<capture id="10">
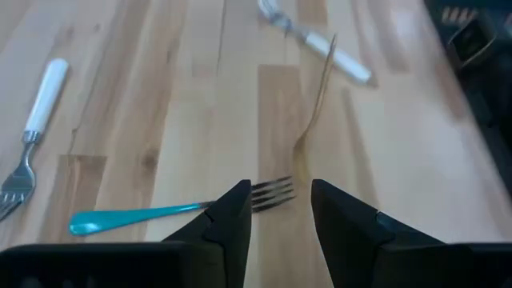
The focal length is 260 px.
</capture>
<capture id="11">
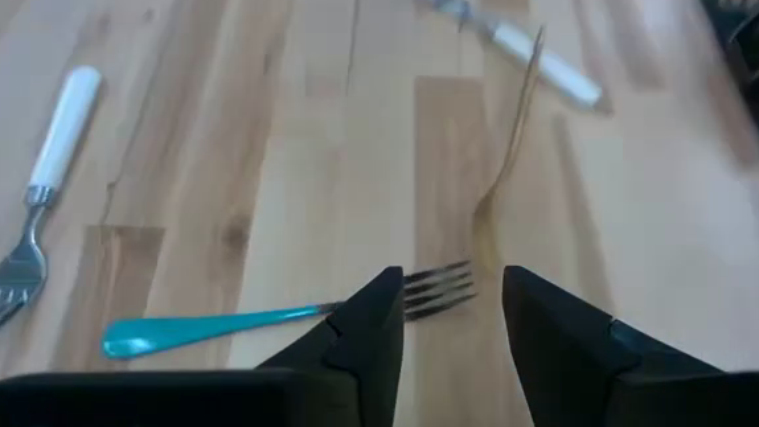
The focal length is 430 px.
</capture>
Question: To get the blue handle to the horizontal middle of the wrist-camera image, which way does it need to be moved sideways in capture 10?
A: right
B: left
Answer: A: right

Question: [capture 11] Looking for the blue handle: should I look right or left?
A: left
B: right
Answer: A: left

